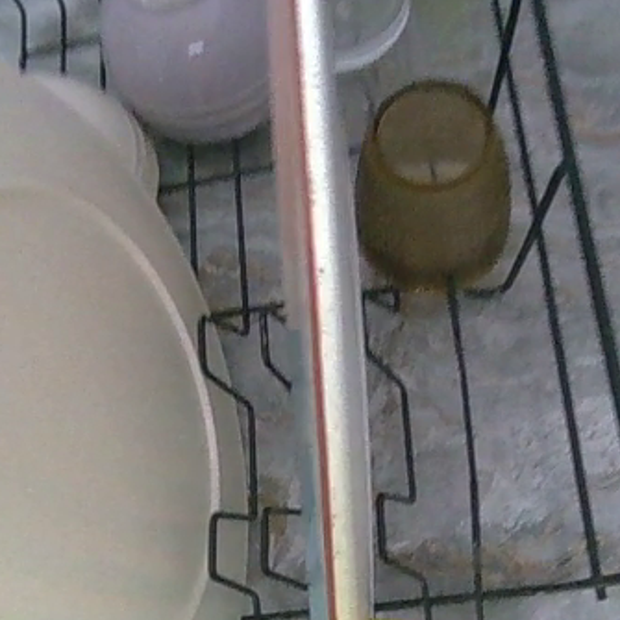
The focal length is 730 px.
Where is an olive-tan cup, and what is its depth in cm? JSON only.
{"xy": [432, 174], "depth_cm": 27.7}
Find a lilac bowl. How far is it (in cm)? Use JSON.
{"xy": [189, 28], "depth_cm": 33.3}
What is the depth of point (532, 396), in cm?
35.0
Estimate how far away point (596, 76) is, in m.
0.383
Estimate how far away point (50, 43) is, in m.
0.458
